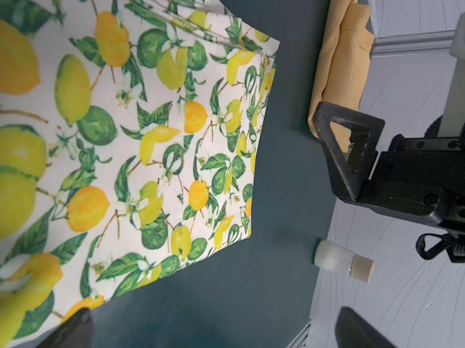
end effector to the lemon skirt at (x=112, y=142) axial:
69 mm
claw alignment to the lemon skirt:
53 mm to the left / 46 mm up
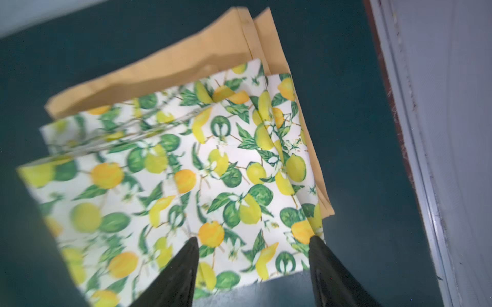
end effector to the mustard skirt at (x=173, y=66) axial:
129 mm
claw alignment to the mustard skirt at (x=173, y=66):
76 mm to the left / 79 mm up
